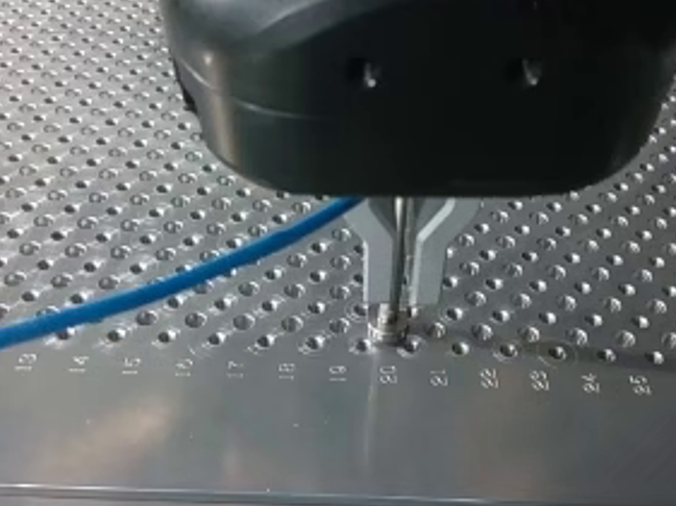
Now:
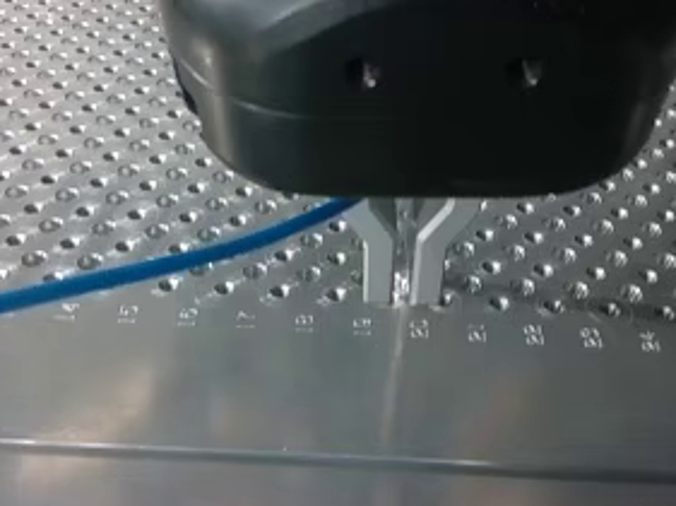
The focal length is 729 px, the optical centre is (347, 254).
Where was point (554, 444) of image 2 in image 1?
[501, 479]
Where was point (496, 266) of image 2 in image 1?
[459, 312]
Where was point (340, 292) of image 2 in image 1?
[319, 341]
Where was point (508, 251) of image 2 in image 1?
[471, 297]
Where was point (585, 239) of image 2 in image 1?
[540, 285]
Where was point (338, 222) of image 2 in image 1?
[318, 273]
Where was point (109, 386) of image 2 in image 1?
[117, 433]
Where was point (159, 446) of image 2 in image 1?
[161, 487]
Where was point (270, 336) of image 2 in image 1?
[257, 383]
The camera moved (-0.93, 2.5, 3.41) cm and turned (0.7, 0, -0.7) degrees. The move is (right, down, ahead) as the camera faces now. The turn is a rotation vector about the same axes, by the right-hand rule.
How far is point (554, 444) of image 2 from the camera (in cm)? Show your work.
In image 1: (501, 479)
Lens distortion: small
With the camera's turn undone = (501, 479) rotated by (-0.7, 0, 0.7) degrees = (499, 491)
Shift in x = 499 − 554 = -55 px
Pixels from centre = 499 − 347 = 152 px
Depth = (focal length × move right − pixels from centre × move ahead) ÷ shift = (729 × (-0.93) − 152 × 3.41) ÷ (-55) = (-677.97 − 518.32) ÷ (-55) = -1196.29 ÷ (-55) = 21.8 cm
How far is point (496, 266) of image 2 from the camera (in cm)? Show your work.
In image 1: (459, 312)
Lens distortion: small
With the camera's turn undone = (459, 312) rotated by (-0.7, 0, 0.7) degrees = (458, 322)
Shift in y = 322 − 266 = 56 px
Pixels from centre = 322 − 254 = 68 px
Depth = (focal length × move down − pixels from centre × move ahead) ÷ shift = (729 × 2.5 − 68 × 3.41) ÷ 56 = (1822.5 − 231.88) ÷ 56 = 1590.62 ÷ 56 = 28.4 cm
